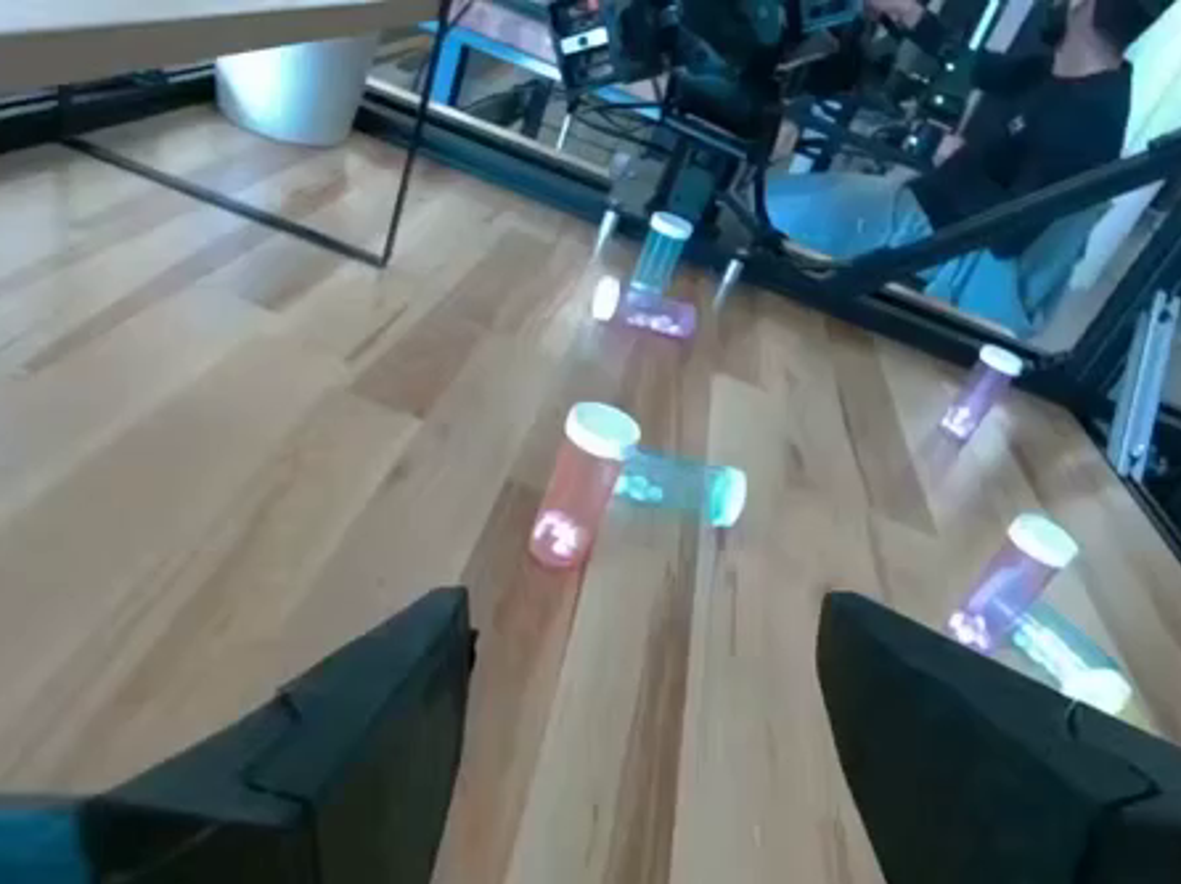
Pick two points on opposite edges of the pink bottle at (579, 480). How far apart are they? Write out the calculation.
True span ≈ 6.5 cm
Endpoints: (544, 561), (611, 408)
Apparent span = √((611 - 544)² + (561 - 408)²) = 167 px
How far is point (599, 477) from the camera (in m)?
0.307
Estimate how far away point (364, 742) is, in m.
0.066
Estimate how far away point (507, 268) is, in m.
0.559
